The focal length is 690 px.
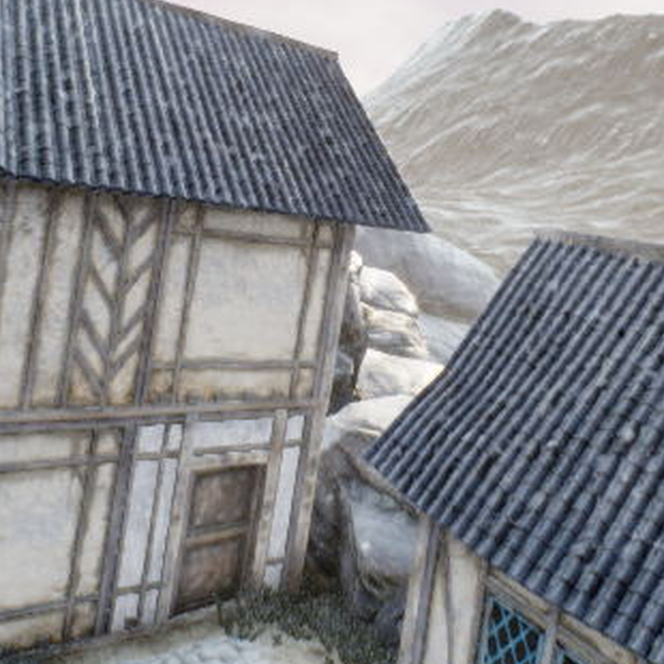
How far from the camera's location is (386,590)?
34.9 ft

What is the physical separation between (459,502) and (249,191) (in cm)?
445

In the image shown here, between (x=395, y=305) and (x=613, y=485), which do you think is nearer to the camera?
(x=613, y=485)

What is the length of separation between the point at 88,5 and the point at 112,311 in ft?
15.3

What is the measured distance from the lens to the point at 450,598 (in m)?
7.80

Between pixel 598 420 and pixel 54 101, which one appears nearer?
pixel 598 420

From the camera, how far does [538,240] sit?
30.1 ft

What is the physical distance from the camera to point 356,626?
1058 centimetres

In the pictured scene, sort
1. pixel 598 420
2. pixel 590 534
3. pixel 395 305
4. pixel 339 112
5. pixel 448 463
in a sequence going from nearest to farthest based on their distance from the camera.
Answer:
pixel 590 534 < pixel 598 420 < pixel 448 463 < pixel 339 112 < pixel 395 305

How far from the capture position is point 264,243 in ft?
31.3

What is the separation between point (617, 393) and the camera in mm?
7022

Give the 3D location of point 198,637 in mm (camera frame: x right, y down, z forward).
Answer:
(-1770, 3971, 10131)

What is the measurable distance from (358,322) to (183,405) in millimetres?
6178

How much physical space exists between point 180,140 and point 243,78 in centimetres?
248

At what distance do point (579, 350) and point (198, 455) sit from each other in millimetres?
5206

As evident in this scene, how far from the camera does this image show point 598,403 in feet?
23.3

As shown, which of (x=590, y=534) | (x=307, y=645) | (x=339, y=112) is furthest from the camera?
(x=339, y=112)

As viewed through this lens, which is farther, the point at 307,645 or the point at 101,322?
the point at 307,645

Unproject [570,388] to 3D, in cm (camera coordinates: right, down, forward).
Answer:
(255, 56, 742)

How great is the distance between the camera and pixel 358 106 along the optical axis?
1175 cm

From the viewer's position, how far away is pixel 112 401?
29.4ft

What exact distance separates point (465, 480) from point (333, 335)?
3.79 m

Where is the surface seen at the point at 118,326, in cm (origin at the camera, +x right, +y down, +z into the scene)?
(-263, -13, 874)
